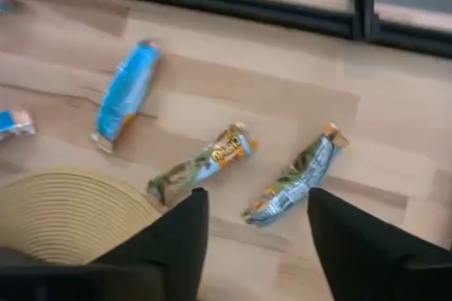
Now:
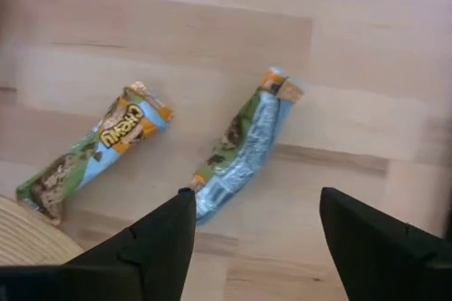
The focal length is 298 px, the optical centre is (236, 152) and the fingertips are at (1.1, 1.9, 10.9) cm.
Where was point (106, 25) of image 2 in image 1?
[222, 84]
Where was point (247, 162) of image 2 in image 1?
[306, 183]
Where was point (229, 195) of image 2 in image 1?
[291, 204]
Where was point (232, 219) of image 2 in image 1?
[289, 225]
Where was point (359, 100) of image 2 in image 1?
[388, 152]
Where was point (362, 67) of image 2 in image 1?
[391, 130]
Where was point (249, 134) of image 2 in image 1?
[310, 164]
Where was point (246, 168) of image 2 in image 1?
[306, 187]
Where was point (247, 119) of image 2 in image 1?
[310, 155]
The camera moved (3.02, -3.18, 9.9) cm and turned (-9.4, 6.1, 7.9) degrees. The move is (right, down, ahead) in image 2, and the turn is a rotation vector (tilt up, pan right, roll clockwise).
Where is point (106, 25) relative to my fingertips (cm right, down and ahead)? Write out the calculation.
Match in image 1: (222, 84)
Lens distortion: small
With the camera's turn undone = (222, 84) rotated by (9.4, -6.1, -7.9) degrees = (175, 34)
Shift in x = 175 - 106 = 69 px
Pixels from centre = 175 - 236 = -61 px
Depth = (focal length * move right - pixels from centre * move ahead) / shift = (298 * 3.02 - (-61) * 9.9) / 69 = (899.96 - (-603.9)) / 69 = 1503.86 / 69 = 21.8 cm
Right of the camera = (x - centre x) * depth / focal length = (106 - 236) * 21.8 / 298 = -9.5 cm
Down from the camera = (y - centre y) * depth / focal length = (25 - 152) * 21.8 / 298 = -9.3 cm
From the fingertips = (right, down, depth) - fingertips = (-9.5, -9.3, 21.8) - (1.1, 1.9, 10.9) = (-10.6, -11.2, 10.9) cm
Between the fingers? no
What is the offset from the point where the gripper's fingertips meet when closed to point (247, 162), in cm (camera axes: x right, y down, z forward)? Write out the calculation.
Match in image 1: (306, 183)
Lens distortion: small
With the camera's turn undone = (306, 183) rotated by (9.4, -6.1, -7.9) degrees = (273, 126)
Shift in y = 126 - 162 = -36 px
Pixels from centre = 126 - 152 = -26 px
Depth = (focal length * move down - pixels from centre * move ahead) / shift = (298 * (-3.18) - (-26) * 9.9) / (-36) = (-947.64 - (-257.4)) / (-36) = -690.24 / (-36) = 19.2 cm
Right of the camera = (x - centre x) * depth / focal length = (247 - 236) * 19.2 / 298 = 0.7 cm
Down from the camera = (y - centre y) * depth / focal length = (162 - 152) * 19.2 / 298 = 0.6 cm
From the fingertips = (right, down, depth) - fingertips = (0.7, 0.6, 19.2) - (1.1, 1.9, 10.9) = (-0.4, -1.3, 8.3) cm
Between the fingers? no
